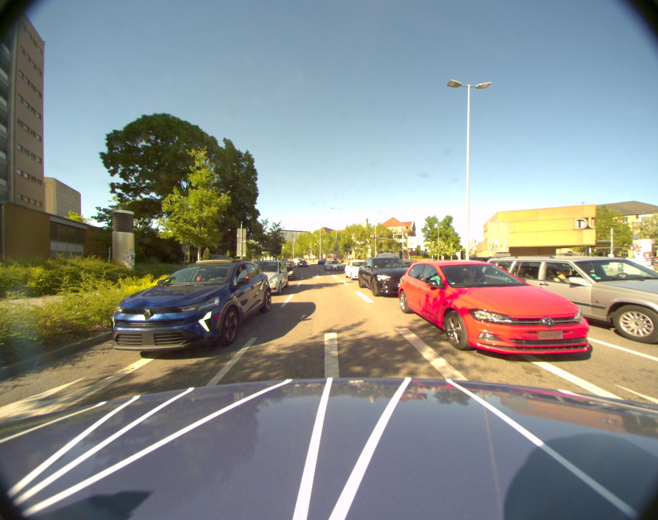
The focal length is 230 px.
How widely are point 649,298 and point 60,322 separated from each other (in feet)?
34.2

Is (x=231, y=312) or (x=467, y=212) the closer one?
(x=231, y=312)

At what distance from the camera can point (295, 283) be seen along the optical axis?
53.5ft

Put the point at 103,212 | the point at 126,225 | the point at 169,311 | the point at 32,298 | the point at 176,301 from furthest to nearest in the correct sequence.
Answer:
the point at 103,212 → the point at 126,225 → the point at 32,298 → the point at 176,301 → the point at 169,311

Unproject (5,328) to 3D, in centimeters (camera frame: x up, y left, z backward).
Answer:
(-107, 527, -375)

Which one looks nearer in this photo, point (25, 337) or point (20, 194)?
point (25, 337)

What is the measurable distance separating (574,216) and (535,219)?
3553 mm

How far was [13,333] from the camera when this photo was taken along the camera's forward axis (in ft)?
12.3

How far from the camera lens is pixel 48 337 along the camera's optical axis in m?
4.22

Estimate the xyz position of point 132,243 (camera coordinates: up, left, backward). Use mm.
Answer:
(1133, 11647, -13598)

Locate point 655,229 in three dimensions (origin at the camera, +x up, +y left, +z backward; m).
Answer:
(10.08, -99.54, -70.77)

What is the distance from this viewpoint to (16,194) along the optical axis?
3246 centimetres

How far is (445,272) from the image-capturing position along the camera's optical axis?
4813 millimetres

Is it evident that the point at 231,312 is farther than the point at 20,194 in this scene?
No

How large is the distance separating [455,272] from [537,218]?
3387 cm

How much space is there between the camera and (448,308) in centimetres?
394

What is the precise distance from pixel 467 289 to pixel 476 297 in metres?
1.17

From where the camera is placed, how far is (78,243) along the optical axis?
21.9m

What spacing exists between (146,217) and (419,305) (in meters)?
35.8

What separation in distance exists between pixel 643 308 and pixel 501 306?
97.4 inches

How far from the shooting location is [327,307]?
8.08 m

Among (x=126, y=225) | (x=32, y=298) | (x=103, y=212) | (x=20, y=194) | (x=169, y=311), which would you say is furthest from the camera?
(x=20, y=194)

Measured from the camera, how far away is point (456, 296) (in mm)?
3989
